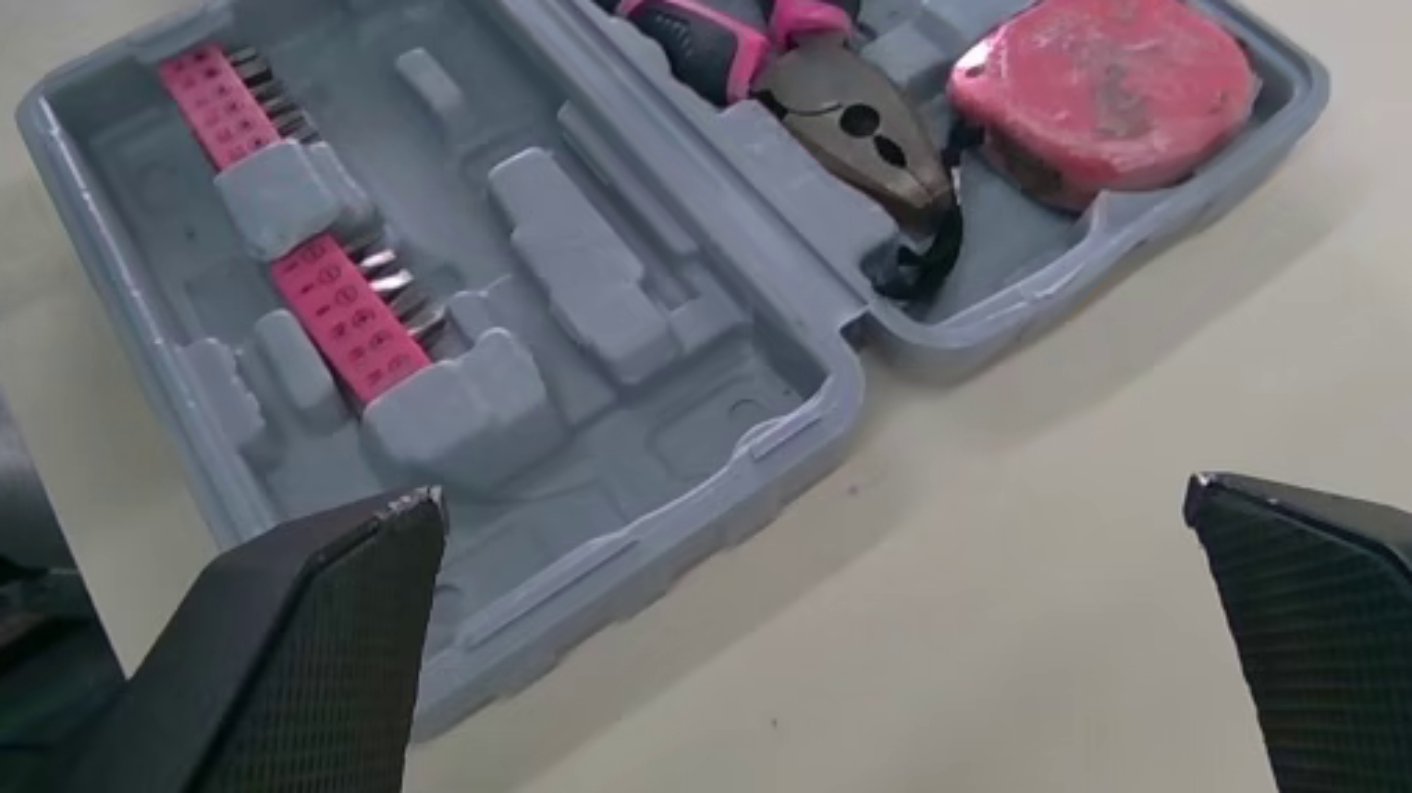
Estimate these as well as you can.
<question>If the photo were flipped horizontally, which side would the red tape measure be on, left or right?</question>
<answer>left</answer>
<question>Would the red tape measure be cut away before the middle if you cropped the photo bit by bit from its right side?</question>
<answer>yes</answer>
